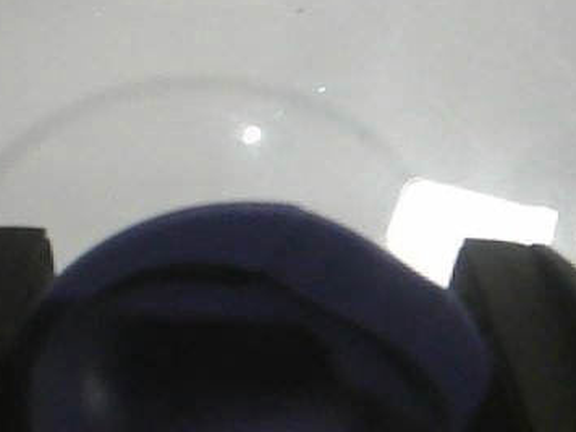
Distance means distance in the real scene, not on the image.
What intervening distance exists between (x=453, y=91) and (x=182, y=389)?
0.181 meters

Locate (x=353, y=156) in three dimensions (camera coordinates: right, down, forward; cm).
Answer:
(2.1, -1.9, 25.4)

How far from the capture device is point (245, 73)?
24.3 cm

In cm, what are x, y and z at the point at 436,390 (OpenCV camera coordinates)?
(1.6, 1.8, 9.0)

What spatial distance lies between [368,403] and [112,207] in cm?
17.6

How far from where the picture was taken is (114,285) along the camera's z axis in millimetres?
89

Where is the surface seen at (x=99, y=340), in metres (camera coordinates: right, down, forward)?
(-0.021, 0.014, 0.090)

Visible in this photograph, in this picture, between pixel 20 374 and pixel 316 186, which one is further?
pixel 316 186

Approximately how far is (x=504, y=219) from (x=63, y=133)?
14.3cm

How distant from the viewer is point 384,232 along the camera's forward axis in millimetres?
263

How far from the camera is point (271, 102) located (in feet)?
0.808

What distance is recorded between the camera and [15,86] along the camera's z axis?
238 millimetres

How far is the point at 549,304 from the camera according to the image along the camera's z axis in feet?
0.337

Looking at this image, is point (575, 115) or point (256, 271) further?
point (575, 115)

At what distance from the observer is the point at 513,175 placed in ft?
0.856

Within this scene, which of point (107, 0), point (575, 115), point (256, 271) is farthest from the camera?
point (575, 115)

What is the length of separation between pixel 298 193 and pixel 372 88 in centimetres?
4.1

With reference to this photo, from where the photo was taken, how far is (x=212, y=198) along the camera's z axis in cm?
25.4

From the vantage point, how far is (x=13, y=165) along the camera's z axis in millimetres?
245

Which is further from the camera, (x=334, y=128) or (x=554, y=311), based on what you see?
(x=334, y=128)

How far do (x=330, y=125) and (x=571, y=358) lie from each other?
16.2cm

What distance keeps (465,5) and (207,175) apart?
95 mm

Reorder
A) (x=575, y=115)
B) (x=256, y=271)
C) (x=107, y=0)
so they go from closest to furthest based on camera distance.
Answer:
(x=256, y=271)
(x=107, y=0)
(x=575, y=115)
